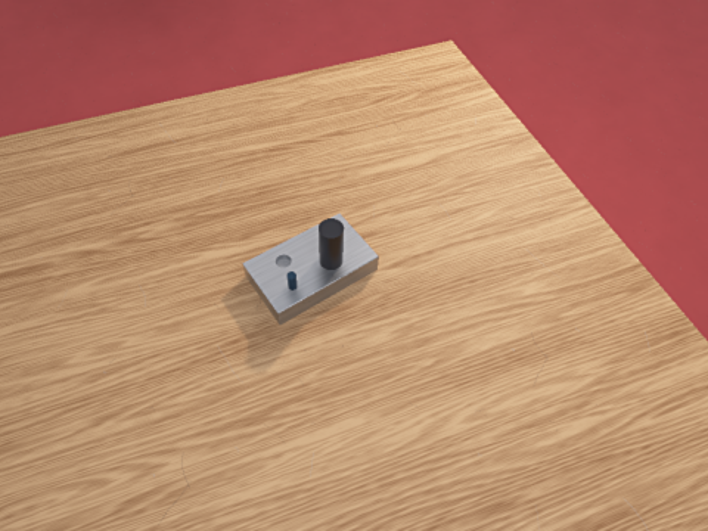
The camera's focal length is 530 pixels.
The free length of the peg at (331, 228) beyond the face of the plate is 0.037 meters.
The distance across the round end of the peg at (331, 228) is 0.018 meters.
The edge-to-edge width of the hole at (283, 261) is 0.012 meters.
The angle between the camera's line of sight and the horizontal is 55°.
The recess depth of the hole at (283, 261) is 0.005 meters.
